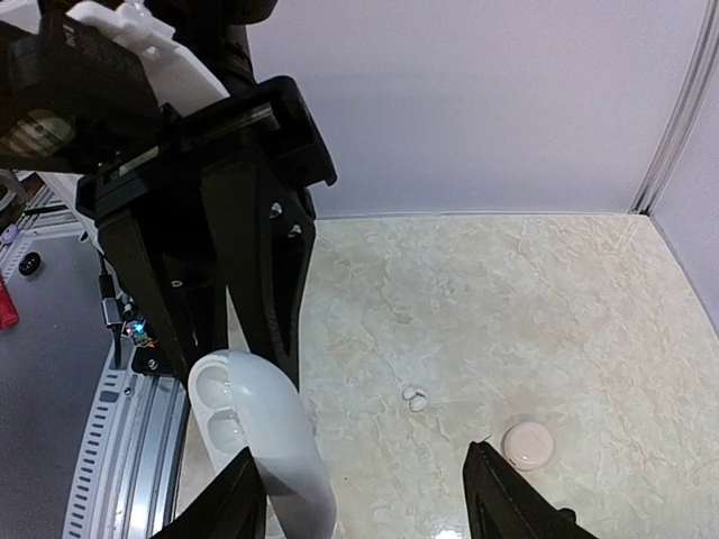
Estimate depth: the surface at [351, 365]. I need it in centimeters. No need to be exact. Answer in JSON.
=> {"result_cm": 40}
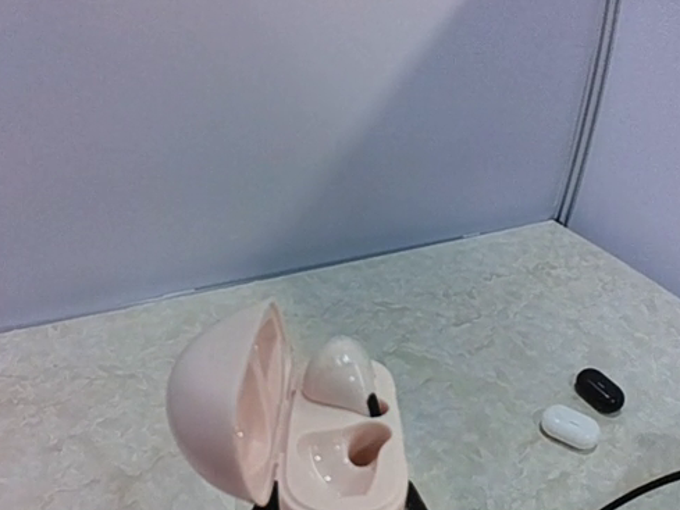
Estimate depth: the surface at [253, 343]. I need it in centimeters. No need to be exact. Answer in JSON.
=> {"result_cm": 8}
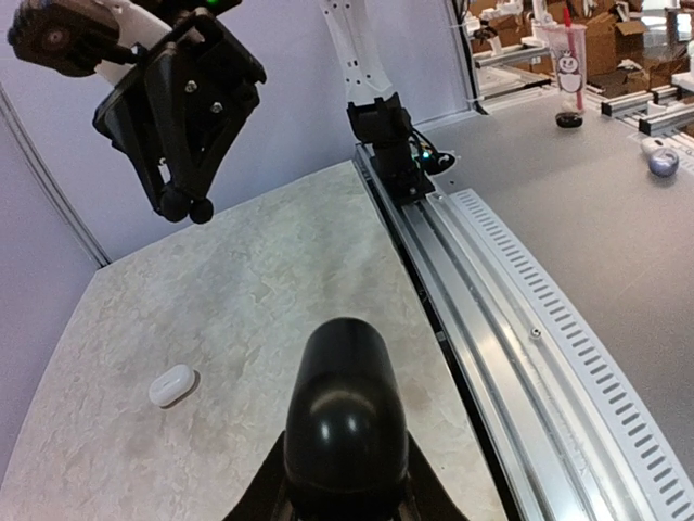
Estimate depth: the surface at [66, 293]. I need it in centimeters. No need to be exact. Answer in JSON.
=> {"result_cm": 70}
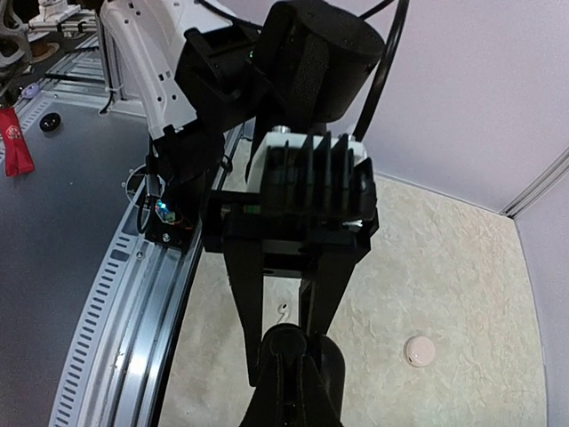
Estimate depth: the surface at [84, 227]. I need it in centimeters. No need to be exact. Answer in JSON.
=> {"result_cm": 40}
